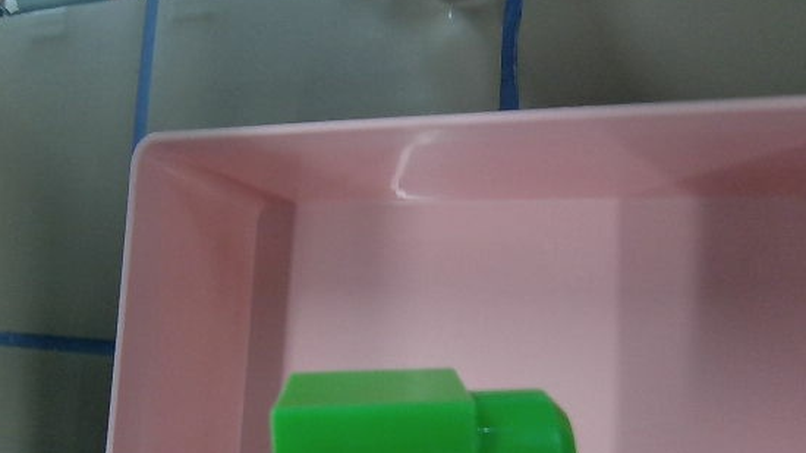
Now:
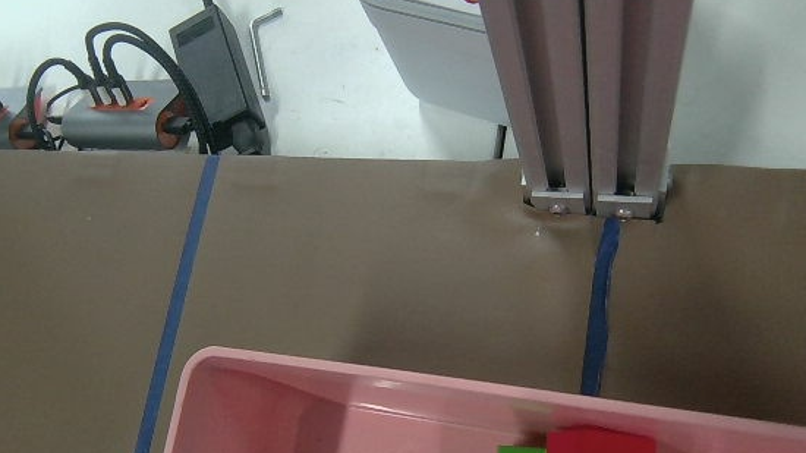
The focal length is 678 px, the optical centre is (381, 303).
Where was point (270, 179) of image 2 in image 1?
[208, 7]
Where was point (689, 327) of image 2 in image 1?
[588, 78]
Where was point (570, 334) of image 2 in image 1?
[485, 103]
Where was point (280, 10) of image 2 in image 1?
out of view
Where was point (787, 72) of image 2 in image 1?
out of view
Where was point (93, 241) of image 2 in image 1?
[57, 94]
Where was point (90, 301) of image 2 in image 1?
[63, 149]
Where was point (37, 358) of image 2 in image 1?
[26, 208]
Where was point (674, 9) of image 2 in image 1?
out of view
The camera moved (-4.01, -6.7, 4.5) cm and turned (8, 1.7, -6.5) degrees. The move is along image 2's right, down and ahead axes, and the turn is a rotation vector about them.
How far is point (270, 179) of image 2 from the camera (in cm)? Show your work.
Match in image 1: (208, 7)
Lens distortion: small
With the camera's turn undone = (208, 7) rotated by (-8, -1.7, 6.5) degrees = (224, 94)
Disparity in y = 94 - 179 = -85 px
Pixels from centre = 94 - 303 = -209 px
Depth = (focal length * move down - pixels from centre * move ahead) / disparity = (678 * (-6.7) - (-209) * 4.5) / (-85) = (-4542.6 - (-940.5)) / (-85) = -3602.1 / (-85) = 42.4 cm
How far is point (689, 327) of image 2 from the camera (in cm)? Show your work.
Match in image 1: (588, 78)
Lens distortion: small
With the camera's turn undone = (588, 78) rotated by (-8, -1.7, 6.5) degrees = (578, 203)
Disparity in y = 203 - 327 = -124 px
Pixels from centre = 203 - 303 = -100 px
Depth = (focal length * move down - pixels from centre * move ahead) / disparity = (678 * (-6.7) - (-100) * 4.5) / (-124) = (-4542.6 - (-450)) / (-124) = -4092.6 / (-124) = 33.0 cm
